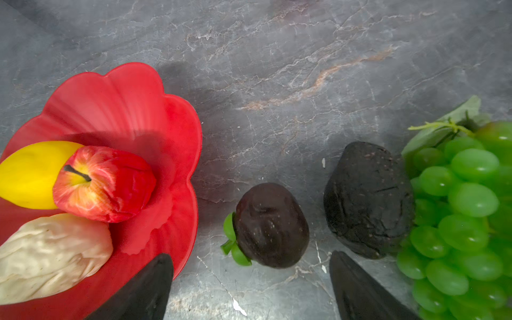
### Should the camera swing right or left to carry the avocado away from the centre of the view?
left

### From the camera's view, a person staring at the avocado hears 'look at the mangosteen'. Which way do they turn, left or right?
left

